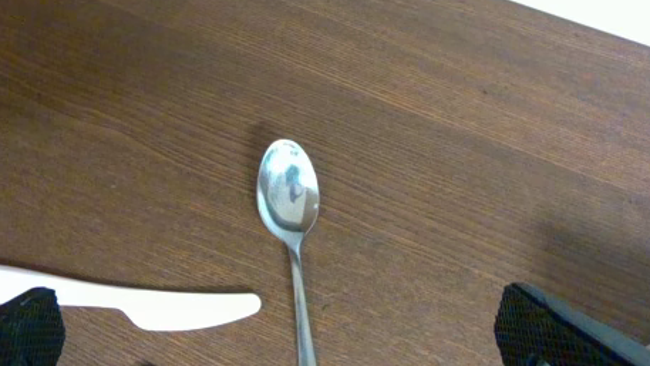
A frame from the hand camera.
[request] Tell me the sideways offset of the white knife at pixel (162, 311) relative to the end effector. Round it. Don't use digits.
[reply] Seven centimetres to the left.
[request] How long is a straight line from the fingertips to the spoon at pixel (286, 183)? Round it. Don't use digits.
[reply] Twenty centimetres.
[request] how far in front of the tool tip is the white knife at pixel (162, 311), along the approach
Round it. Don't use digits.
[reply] Thirteen centimetres.
